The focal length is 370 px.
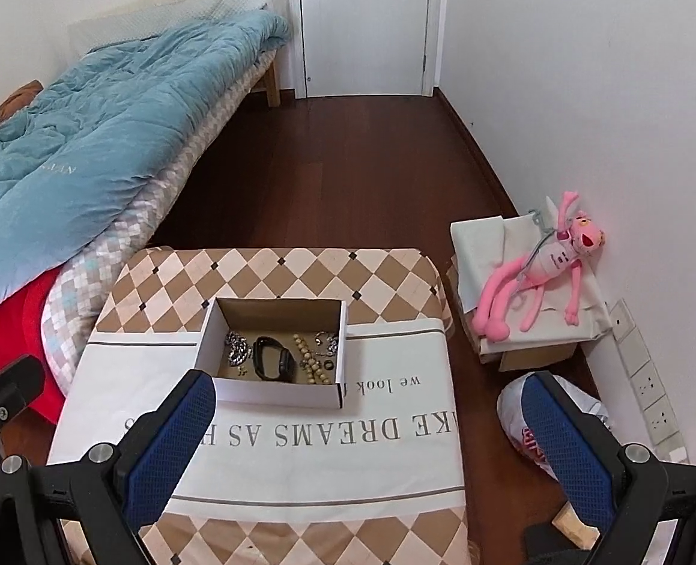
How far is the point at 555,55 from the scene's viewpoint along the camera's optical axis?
0.802 meters

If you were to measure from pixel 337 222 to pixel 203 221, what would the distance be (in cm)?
55.1

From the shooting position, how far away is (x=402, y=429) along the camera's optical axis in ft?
1.393

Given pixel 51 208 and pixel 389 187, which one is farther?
pixel 389 187

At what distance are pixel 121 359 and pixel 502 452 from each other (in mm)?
843

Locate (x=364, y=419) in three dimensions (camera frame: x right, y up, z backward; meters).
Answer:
(0.019, -0.169, -0.436)

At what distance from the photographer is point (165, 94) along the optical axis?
2.760ft

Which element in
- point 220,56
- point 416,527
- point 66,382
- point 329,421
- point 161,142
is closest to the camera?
point 416,527

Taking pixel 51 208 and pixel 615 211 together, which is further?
pixel 615 211

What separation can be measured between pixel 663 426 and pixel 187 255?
3.333 feet

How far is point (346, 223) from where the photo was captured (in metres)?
1.385

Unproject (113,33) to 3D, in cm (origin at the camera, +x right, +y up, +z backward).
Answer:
(-155.0, 157.1, -161.5)

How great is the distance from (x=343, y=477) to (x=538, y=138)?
112.2 centimetres

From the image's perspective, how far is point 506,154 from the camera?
130.2 centimetres

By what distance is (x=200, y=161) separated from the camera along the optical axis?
5.772ft

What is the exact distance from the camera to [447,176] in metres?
1.599

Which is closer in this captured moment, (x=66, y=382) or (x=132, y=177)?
(x=66, y=382)

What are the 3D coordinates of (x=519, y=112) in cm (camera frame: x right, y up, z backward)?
(60.8, 60.4, -111.8)

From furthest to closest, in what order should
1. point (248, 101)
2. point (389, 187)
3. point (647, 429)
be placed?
point (248, 101)
point (389, 187)
point (647, 429)

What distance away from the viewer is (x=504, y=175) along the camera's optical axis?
4.455 feet

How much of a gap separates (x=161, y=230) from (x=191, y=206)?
0.185 m

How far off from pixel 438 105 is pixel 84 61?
2262mm

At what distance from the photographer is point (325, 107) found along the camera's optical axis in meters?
2.166
